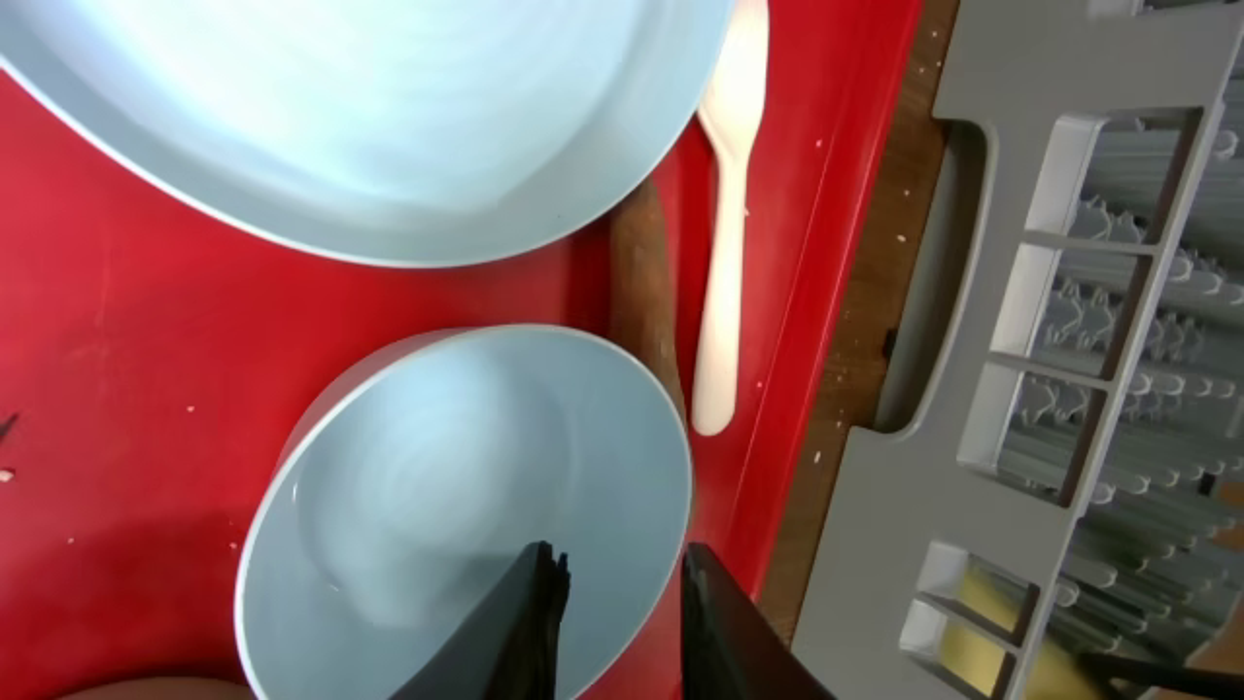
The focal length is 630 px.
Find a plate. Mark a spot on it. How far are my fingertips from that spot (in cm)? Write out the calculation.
Where the fingertips would meet: pixel (616, 575), depth ≈ 9.5 cm
Plate: pixel (370, 98), depth ≈ 15.6 cm
Ahead = object depth - fingertip depth = 15.6 - 9.5 = 6.1 cm
Right of the fingertips ≈ -6.2 cm
Down from the fingertips ≈ -9.7 cm
Distance = √(ahead² + right² + down²) = √(6.1² + (-6.2)² + (-9.7)²) = 13.0 cm
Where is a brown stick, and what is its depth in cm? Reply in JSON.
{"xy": [648, 292], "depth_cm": 20.1}
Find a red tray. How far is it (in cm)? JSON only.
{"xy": [117, 389], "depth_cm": 14.4}
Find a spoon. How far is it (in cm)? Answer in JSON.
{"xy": [724, 214], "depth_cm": 22.2}
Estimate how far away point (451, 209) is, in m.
0.17
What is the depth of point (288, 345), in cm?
16.2
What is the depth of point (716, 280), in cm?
22.9
